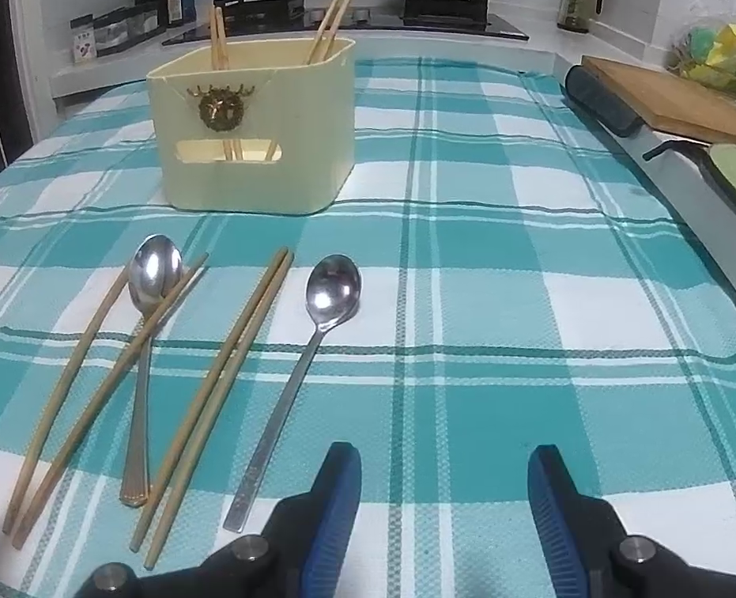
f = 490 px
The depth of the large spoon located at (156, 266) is 31 centimetres.
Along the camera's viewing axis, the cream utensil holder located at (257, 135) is 35 centimetres out.
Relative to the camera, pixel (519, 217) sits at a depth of 38 centimetres.
